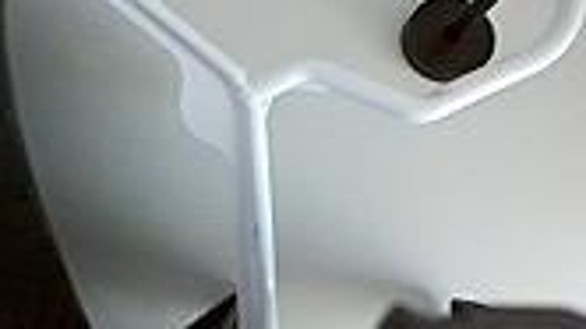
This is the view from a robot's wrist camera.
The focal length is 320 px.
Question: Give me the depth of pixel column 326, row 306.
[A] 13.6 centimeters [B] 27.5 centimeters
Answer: A

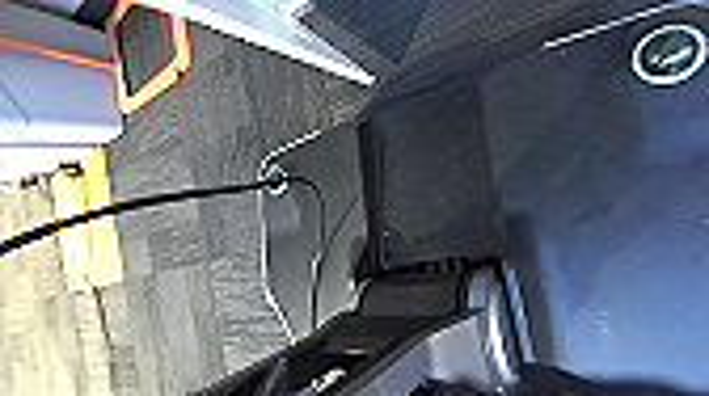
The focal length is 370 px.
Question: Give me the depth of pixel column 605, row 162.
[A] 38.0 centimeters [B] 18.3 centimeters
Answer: A

